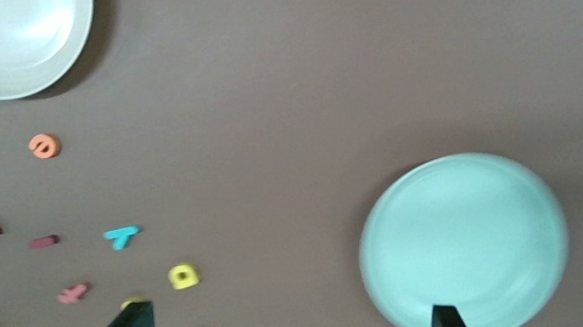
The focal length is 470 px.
Tell me the along-axis distance from the gripper's tips to the blue plate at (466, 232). No need to be exact. Don't use digits.
Three hundred twelve millimetres.
Would the gripper have to move left or right to meet the blue plate?
Right.
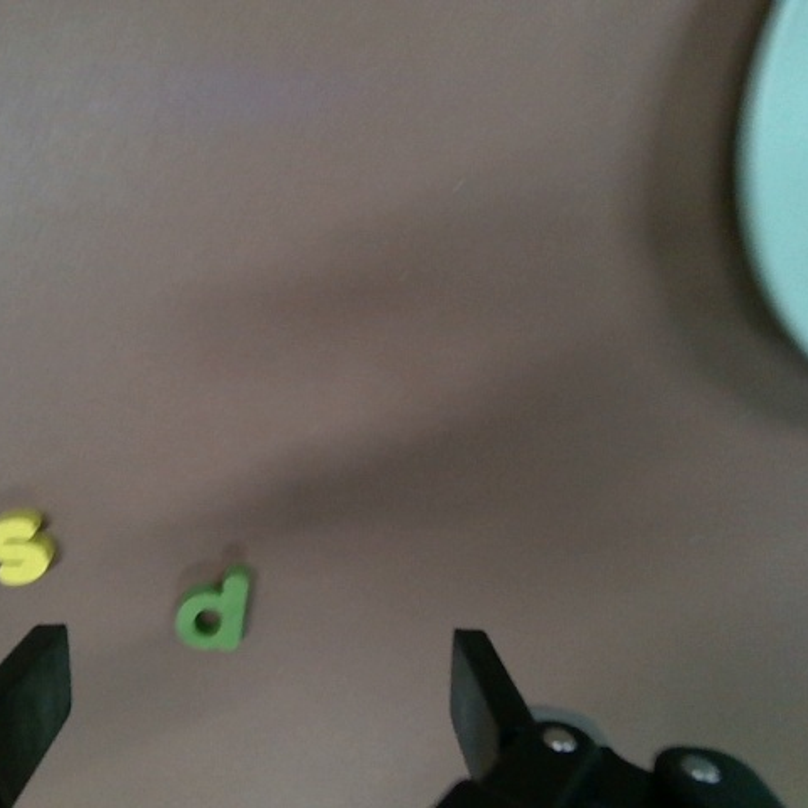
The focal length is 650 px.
Tell me the along-axis distance from the gripper's tips to the blue plate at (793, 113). No need to be exact. Don't use digits.
Fifty-four millimetres.
Would the gripper have to move left or right to meet the blue plate?
Right.
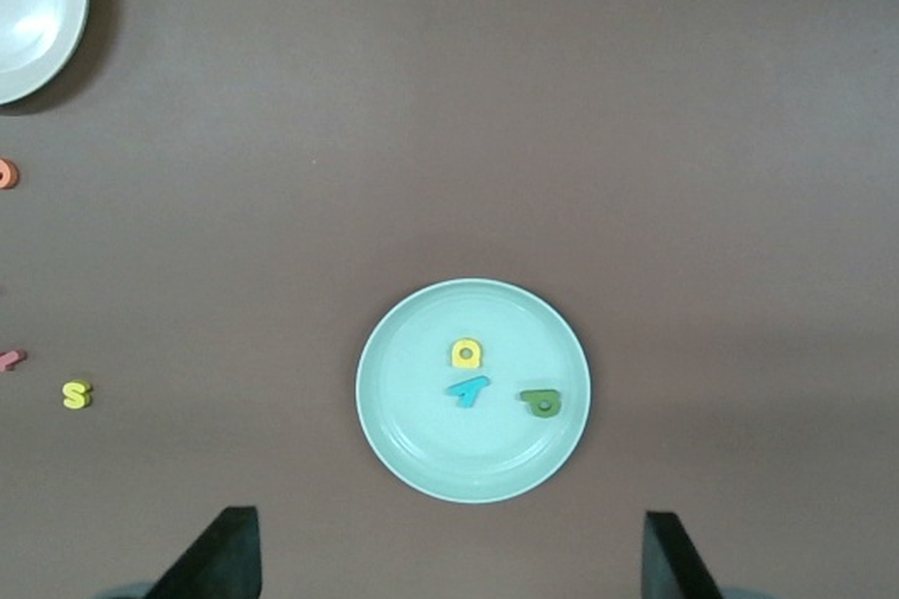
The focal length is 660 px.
Tell me the along-axis distance from the gripper's tips to the blue plate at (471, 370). No need to be exact. Don't use digits.
Four hundred two millimetres.
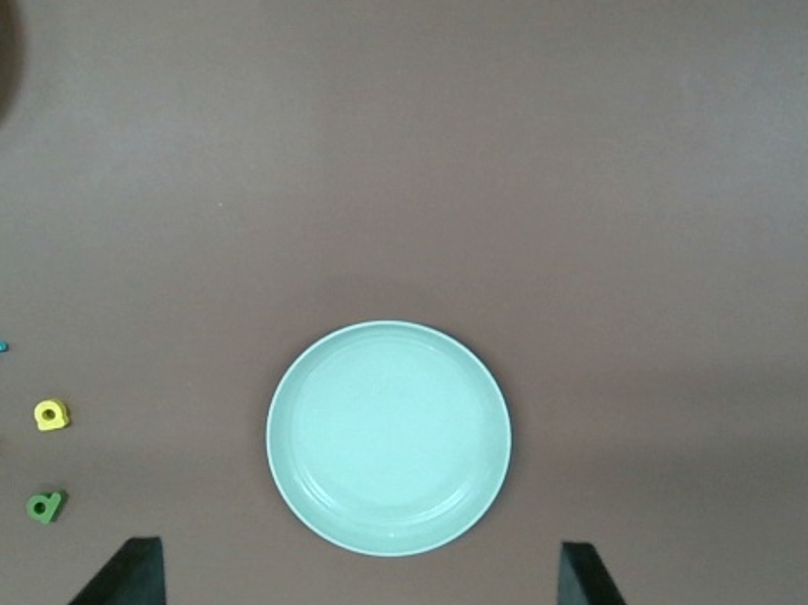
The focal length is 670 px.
Tell me the along-axis distance from the gripper's tips to the blue plate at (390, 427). No need to be exact. Don't use digits.
Three hundred ninety-two millimetres.
